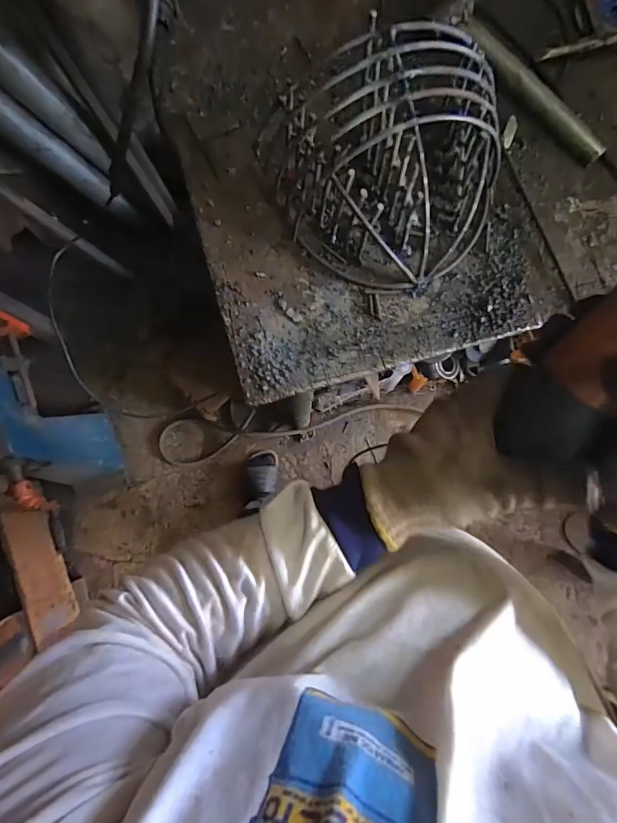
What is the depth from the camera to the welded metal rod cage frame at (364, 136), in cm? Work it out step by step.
Edges: (374, 13), (374, 291)
Physical span across the line of sight ~ 26.2 cm
Span in pixels = 291 - 13 = 278 px
Focal length ~ 430 px
Depth = focal length * physical span / span in pixels = 430 * 26.2 / 278 = 40.5 cm
